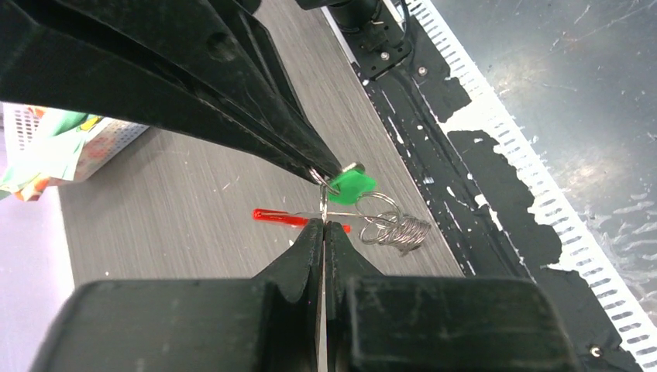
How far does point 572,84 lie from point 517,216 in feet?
0.50

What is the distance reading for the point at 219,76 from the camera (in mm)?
105

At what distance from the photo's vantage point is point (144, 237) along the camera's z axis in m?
0.61

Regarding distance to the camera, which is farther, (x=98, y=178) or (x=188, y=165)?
(x=98, y=178)

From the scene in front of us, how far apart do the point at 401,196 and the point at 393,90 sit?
14.1 centimetres

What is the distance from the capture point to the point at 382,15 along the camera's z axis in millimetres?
452

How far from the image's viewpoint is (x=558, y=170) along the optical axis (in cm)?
34.9

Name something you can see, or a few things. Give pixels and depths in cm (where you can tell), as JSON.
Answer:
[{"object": "keyring", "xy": [397, 231]}, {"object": "bright-green tag", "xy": [352, 187], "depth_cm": 16.3}]

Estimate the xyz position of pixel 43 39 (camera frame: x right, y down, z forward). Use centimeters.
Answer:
(-6.2, -3.2, 7.2)

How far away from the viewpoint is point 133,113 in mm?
100

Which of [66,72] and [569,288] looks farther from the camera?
[569,288]

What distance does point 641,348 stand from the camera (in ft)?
1.00

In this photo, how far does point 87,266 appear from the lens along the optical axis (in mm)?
671

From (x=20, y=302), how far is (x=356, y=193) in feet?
2.57

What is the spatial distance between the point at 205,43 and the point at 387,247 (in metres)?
0.36

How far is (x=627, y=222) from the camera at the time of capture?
320 mm

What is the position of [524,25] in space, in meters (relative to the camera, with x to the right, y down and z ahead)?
(0.225, -0.186, 0.380)

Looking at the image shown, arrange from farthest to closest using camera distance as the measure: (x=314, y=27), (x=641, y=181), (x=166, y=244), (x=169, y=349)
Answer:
(x=166, y=244), (x=314, y=27), (x=641, y=181), (x=169, y=349)
